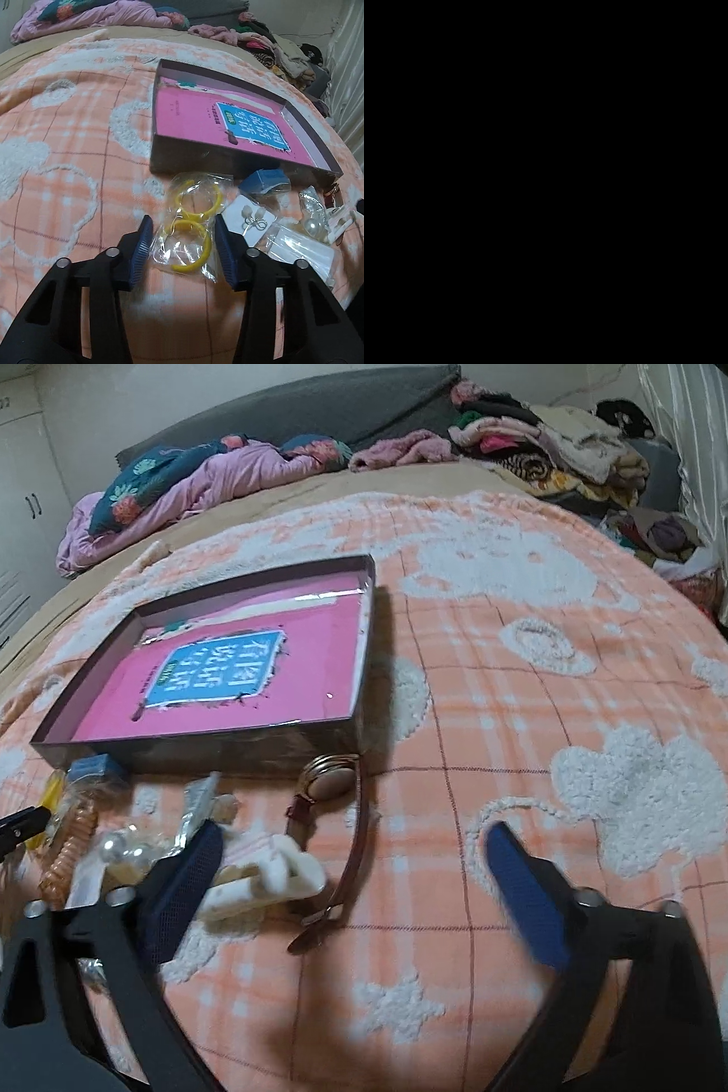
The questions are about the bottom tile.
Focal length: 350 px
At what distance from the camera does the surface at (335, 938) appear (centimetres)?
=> It's about 13.4 centimetres away.
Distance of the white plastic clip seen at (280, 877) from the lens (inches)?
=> Approximately 4.7 inches.
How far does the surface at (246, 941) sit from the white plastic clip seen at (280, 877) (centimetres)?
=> Around 5.7 centimetres, point to point.
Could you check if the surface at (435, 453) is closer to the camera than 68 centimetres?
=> No.
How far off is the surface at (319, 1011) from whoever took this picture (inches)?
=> The camera is 4.4 inches from the surface at (319, 1011).
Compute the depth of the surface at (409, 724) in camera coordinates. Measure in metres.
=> I'd say 0.198 metres.
